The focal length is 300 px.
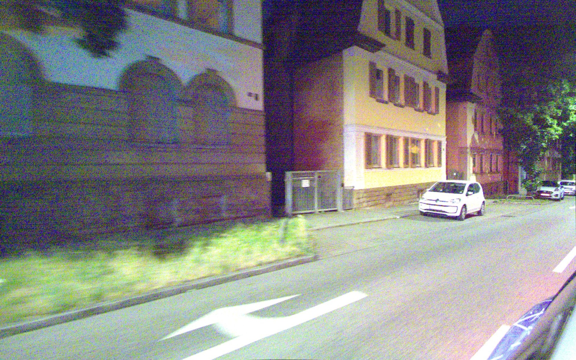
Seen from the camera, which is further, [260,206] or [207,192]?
[260,206]

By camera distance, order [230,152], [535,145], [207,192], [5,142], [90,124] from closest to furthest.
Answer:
[5,142]
[90,124]
[207,192]
[230,152]
[535,145]

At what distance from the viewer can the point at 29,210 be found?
5736mm

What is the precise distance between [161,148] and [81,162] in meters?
1.69

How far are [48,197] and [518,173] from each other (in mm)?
38450

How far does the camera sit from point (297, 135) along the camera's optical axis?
15348 millimetres

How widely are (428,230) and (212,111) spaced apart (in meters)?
7.06

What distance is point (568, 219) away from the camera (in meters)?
11.4

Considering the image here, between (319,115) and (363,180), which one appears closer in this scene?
(363,180)

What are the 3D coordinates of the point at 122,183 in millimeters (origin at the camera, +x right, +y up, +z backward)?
(-3683, -149, -6777)

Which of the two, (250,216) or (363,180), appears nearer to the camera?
(250,216)

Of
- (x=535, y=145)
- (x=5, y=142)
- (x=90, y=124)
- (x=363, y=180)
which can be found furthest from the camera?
(x=535, y=145)

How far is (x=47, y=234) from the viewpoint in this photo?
5.94m

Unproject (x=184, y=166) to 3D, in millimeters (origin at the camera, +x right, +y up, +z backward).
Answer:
(-2582, 260, -7760)

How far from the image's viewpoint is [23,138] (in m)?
5.68

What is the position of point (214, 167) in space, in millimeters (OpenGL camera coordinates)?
(-1944, 251, -8318)

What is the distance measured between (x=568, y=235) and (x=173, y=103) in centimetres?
1120

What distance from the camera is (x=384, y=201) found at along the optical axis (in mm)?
13982

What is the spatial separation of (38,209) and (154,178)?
2.27 meters

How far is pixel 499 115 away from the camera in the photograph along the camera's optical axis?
25609 millimetres

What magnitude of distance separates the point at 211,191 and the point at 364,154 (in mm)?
7382

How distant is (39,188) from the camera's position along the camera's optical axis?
5811 millimetres

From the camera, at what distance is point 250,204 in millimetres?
9054
